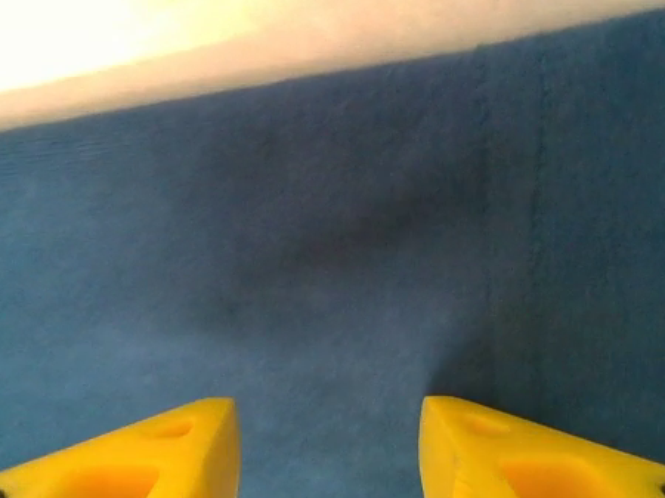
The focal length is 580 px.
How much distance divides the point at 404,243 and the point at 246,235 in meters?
0.026

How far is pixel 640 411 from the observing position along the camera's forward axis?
0.093 metres

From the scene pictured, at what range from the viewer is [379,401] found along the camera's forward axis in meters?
0.105

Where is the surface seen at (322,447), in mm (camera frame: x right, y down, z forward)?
(-2, 38, 113)

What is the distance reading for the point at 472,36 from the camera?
72mm

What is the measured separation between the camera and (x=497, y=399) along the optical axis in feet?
0.321

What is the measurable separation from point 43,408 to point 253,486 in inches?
2.03

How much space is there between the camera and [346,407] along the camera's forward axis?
0.108 metres

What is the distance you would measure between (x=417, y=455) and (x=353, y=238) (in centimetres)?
4.4

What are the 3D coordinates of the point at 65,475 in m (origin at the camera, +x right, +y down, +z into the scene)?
(-0.031, 0.027, 0.069)

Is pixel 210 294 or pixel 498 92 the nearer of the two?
pixel 498 92

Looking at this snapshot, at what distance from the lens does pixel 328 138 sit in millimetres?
84

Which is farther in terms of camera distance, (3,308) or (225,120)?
(3,308)

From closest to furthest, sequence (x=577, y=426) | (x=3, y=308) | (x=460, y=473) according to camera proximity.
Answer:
(x=460, y=473), (x=577, y=426), (x=3, y=308)

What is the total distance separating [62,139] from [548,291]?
8.1cm

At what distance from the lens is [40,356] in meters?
0.124

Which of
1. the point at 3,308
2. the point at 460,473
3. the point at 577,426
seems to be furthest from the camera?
the point at 3,308

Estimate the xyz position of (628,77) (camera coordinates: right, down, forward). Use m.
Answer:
(0.036, -0.021, 0.070)

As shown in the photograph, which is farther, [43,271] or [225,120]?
[43,271]

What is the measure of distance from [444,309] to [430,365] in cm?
1.1

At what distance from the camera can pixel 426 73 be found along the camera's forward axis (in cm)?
7.6

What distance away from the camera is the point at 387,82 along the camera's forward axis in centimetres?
7.7

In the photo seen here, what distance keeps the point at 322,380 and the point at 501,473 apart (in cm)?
4.4
